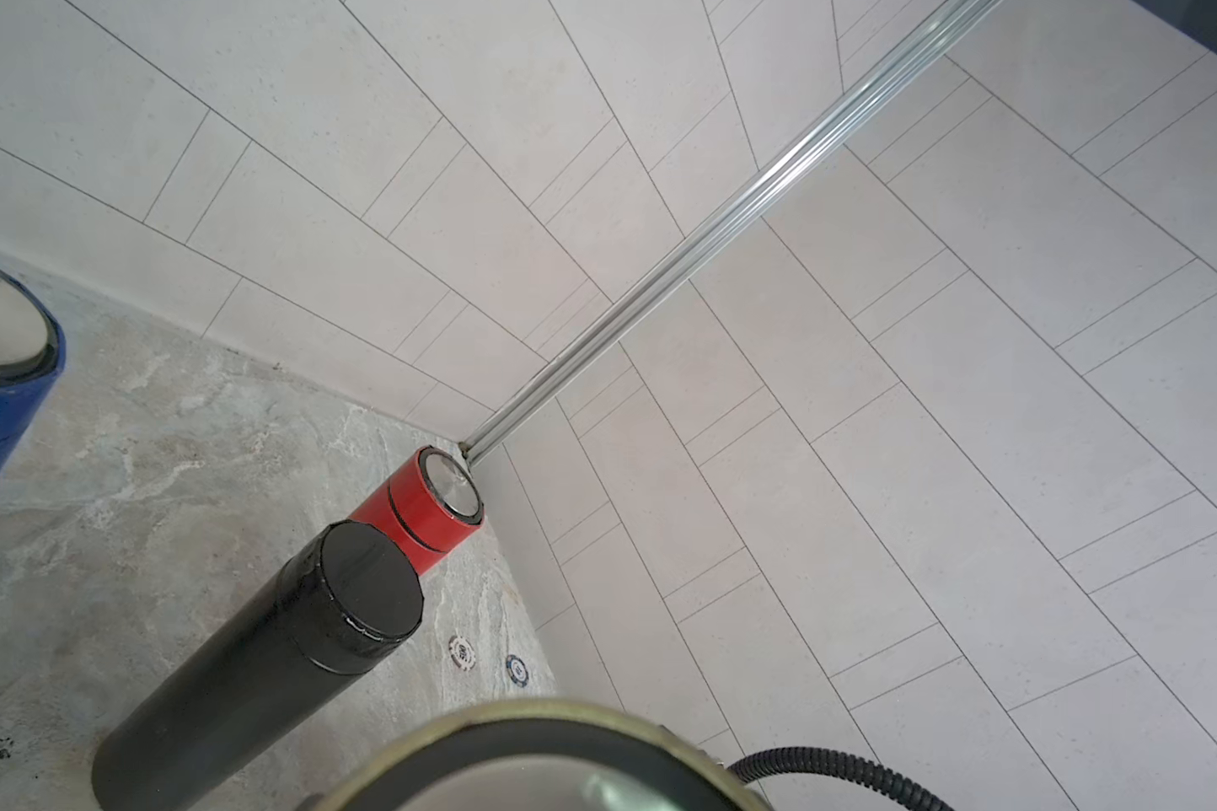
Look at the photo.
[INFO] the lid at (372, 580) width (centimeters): 5.9
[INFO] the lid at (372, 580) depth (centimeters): 26.5
